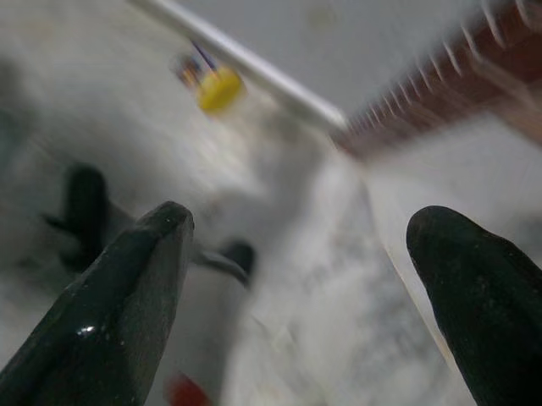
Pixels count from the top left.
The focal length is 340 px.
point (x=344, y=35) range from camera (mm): 332
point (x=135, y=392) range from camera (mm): 69
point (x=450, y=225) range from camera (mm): 84
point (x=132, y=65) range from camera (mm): 617
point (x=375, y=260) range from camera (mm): 633
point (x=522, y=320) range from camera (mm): 61
